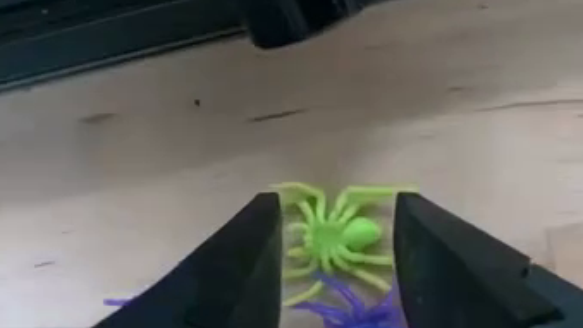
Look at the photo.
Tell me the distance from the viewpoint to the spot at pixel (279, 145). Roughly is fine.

5 inches

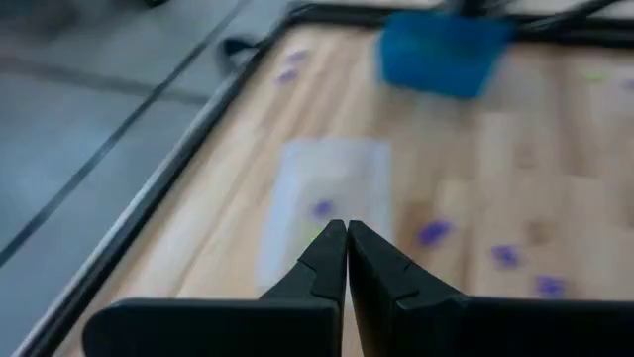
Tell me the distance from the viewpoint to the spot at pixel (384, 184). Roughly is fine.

17 inches

